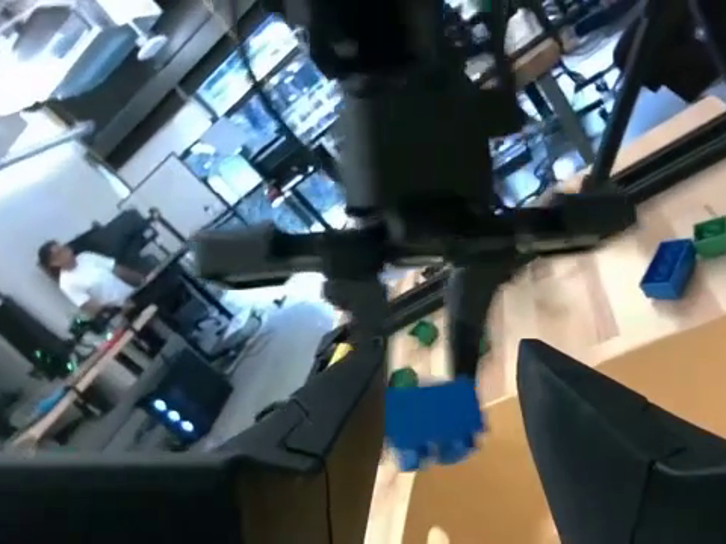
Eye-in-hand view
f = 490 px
- What's the depth of pixel (58, 231) in this frame, in feet? Number only.
= 14
- How far into the scene is pixel (705, 401), counting from the camera, in feet? Number only.
= 1
- How far is pixel (221, 135) from me, looking through this camera, in feet? Number only.
= 16
- nearer the camera? pixel (359, 234) or pixel (260, 393)
= pixel (359, 234)
- Can you tell how far pixel (226, 381) is from the camera, in feet? Number only.
= 13
- how far between pixel (58, 231) and pixel (359, 234)
Give it in feet. Number only.
= 16
- how far apart pixel (226, 381) and pixel (705, 401)
Give it in feet. Number only.
= 13
